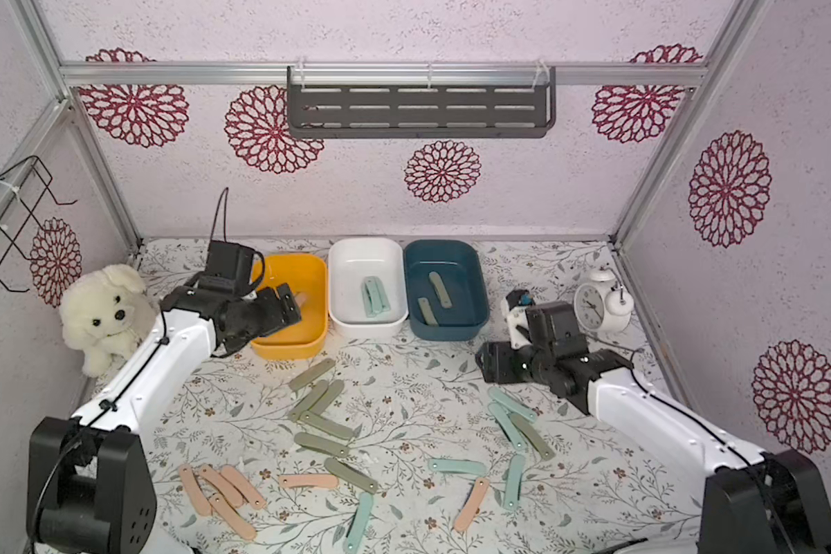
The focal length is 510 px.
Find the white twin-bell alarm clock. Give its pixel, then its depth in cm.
(600, 305), 98.5 cm
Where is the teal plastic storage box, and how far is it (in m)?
(461, 267), 1.156 m
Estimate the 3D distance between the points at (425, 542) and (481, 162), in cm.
76.5
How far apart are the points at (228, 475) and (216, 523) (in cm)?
7.6
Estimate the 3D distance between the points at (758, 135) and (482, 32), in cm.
49.7
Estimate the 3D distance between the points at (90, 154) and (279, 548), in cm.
84.0
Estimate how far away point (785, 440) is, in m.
0.812
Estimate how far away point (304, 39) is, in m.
0.914
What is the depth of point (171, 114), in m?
1.022
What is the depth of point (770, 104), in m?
0.839
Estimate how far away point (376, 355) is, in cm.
103.8
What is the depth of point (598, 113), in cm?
103.8
